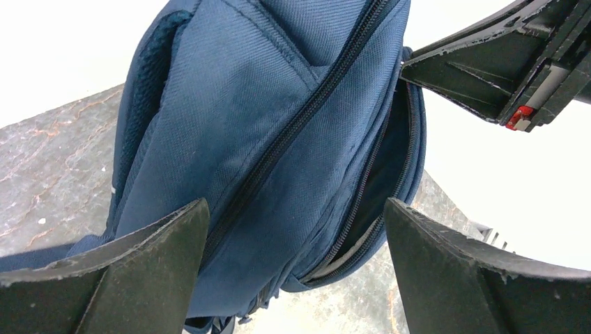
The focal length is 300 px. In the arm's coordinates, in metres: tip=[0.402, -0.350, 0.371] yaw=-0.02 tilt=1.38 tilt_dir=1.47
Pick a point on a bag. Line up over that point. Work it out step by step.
Bag: at (272, 121)
Spot straight below the gripper: (296, 205)
Gap right in the picture ≈ -0.022 m
Gap up in the picture ≈ 0.026 m
Picture right, in the arm's axes = (cos(yaw), sin(yaw)) = (cos(-0.02), sin(-0.02)) = (1.000, -0.020)
Picture up, in the arm's axes = (-sin(yaw), cos(yaw)) = (0.020, 1.000)
Move = gap right * picture right + gap up * picture up = -0.022 * (1.000, -0.020) + 0.026 * (0.020, 1.000) = (-0.021, 0.026) m
New position = tip + move = (0.402, -0.350) + (-0.021, 0.026) = (0.381, -0.324) m
Length of the move = sqrt((-0.021)^2 + 0.026^2) = 0.033 m
Lined up before moving (within 0.02 m)? 0.033 >= 0.02, so no
